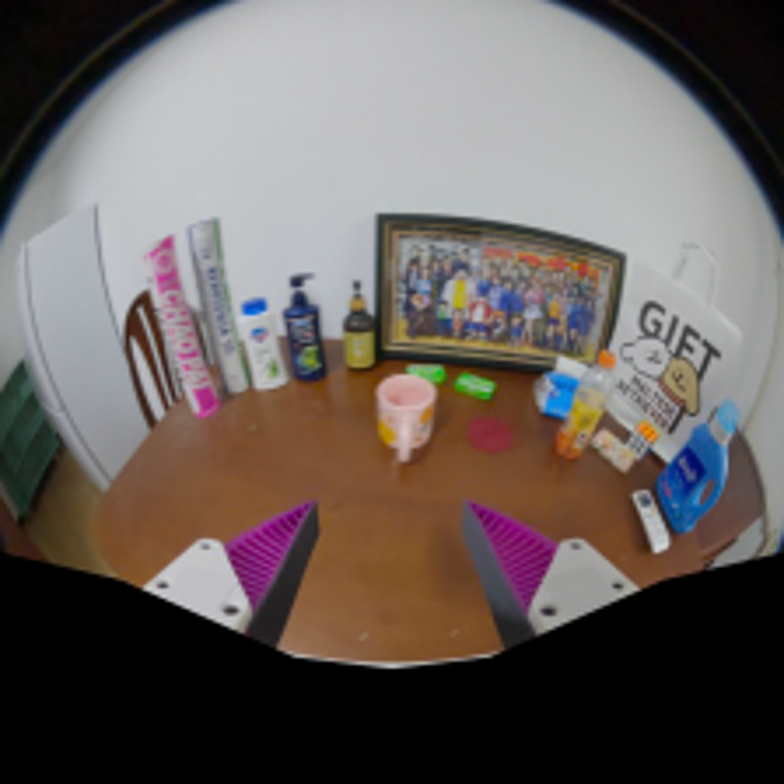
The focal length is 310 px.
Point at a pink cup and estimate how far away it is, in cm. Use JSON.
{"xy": [407, 418], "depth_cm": 47.4}
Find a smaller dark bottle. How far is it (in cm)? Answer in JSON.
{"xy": [358, 334], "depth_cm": 65.4}
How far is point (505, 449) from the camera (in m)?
0.520
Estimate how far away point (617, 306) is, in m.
0.589
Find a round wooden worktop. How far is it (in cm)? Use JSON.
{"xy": [351, 526], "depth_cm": 40.1}
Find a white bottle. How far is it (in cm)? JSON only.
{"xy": [260, 348], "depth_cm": 60.0}
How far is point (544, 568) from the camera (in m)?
0.084
